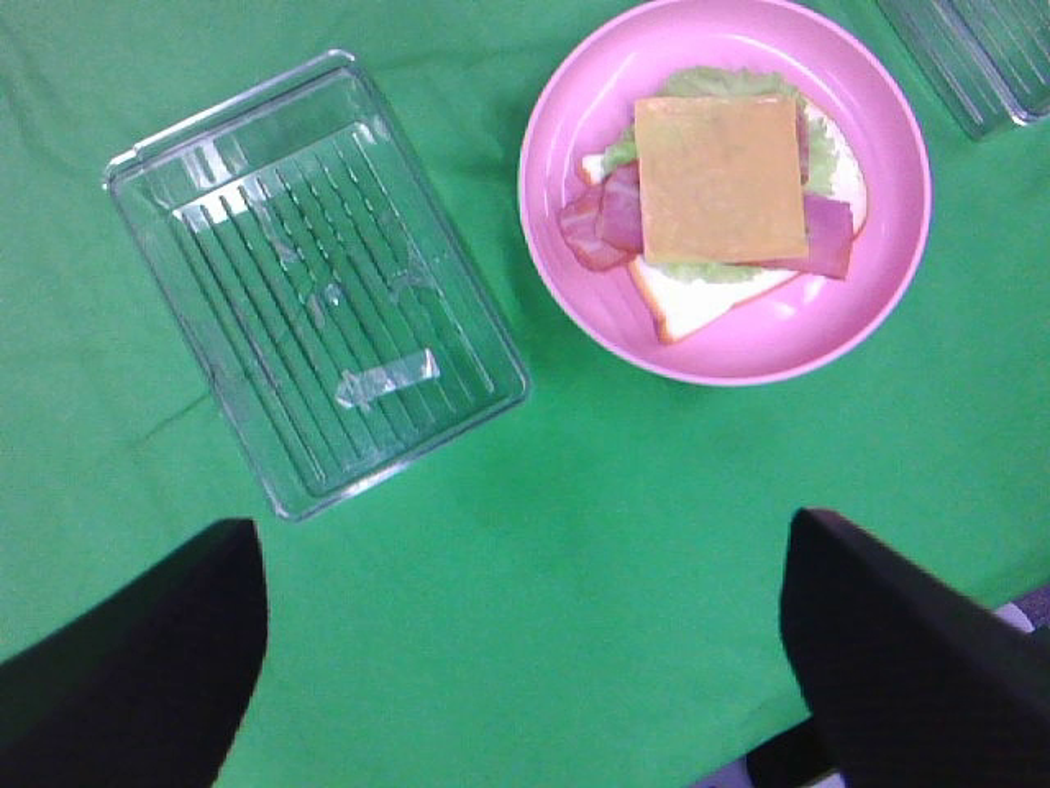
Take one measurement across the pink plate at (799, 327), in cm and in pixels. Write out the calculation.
True span ≈ 21.0 cm
Edge pixels: (519, 192), (931, 192)
Apparent span = 931 − 519 = 412 px
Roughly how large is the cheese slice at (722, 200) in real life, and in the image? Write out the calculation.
True span ≈ 8.6 cm
Edge pixels: (714, 97), (727, 259)
Apparent span = √((727 − 714)² + (259 − 97)²) = 163 px
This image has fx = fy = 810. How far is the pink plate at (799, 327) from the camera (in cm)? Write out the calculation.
Depth = focal length × true span ÷ apparent span = 810 × 21.0 ÷ 412 = 41.3 cm
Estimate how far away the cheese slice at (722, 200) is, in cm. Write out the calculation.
Depth = focal length × true span ÷ apparent span = 810 × 8.6 ÷ 163 = 42.7 cm
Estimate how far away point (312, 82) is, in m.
0.433
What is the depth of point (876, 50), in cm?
45.5
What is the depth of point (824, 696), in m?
0.109
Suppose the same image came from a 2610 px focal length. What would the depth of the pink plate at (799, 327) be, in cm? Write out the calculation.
Depth = focal length × true span ÷ apparent span = 2610 × 21.0 ÷ 412 = 133.0 cm
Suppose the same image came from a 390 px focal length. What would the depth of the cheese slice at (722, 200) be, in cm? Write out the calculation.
Depth = focal length × true span ÷ apparent span = 390 × 8.6 ÷ 163 = 20.6 cm
